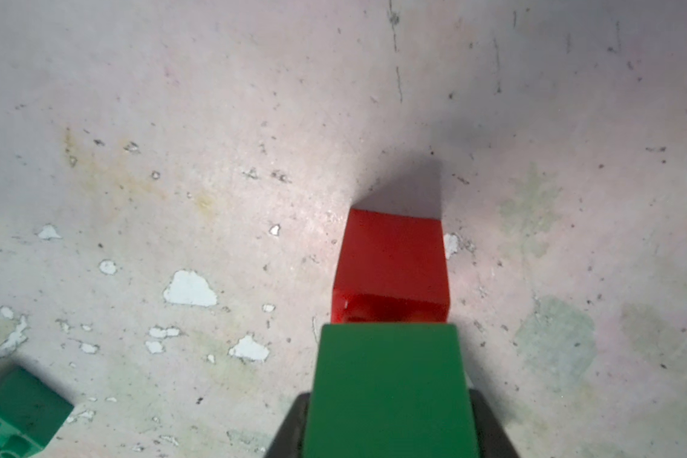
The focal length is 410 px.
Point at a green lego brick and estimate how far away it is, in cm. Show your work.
Position in the image: (388, 445)
Edge pixels: (306, 424), (473, 424)
Size in the image = 473 − 306 = 167 px
Physical size ≈ 3.0 cm
Depth = focal length × physical size ÷ size in the image = 410 × 3.0 ÷ 167 = 7.4 cm
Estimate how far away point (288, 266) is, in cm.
15.5
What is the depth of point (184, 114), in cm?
13.2
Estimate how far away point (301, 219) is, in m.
0.146
